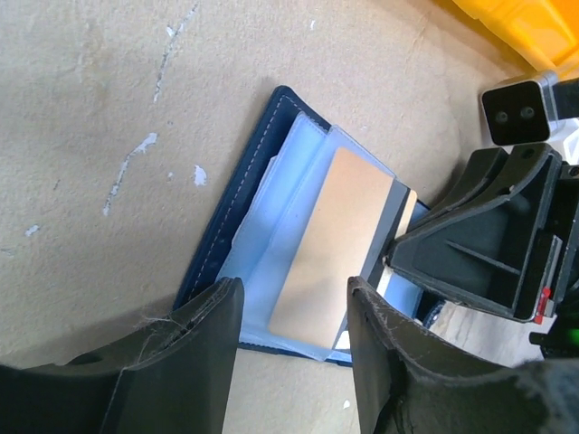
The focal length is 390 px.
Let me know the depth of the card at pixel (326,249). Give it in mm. Around 175 mm.
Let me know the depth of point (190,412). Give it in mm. Around 87 mm.
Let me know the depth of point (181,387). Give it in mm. Around 81 mm.
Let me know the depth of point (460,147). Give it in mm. Around 262 mm.
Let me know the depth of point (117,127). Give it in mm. Around 123 mm.
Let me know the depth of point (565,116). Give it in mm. Around 234 mm.
